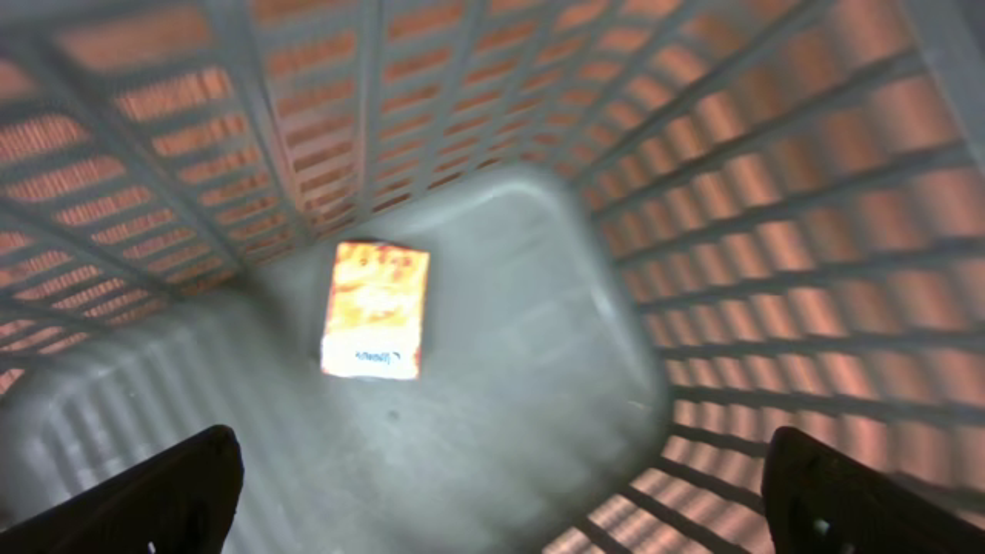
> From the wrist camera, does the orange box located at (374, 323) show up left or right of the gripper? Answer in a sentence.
Aligning the TCP with the orange box requires a shift to the left.
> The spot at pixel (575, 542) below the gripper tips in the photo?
Yes.
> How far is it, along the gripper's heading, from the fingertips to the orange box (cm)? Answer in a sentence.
The forward distance from the fingertips along the gripper's axis to the orange box is 17.1 centimetres.
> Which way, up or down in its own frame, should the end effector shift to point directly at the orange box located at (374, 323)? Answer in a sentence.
To aim directly at the orange box located at (374, 323), the end effector must shift, in its own frame, down.
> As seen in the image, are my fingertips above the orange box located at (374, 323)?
No.
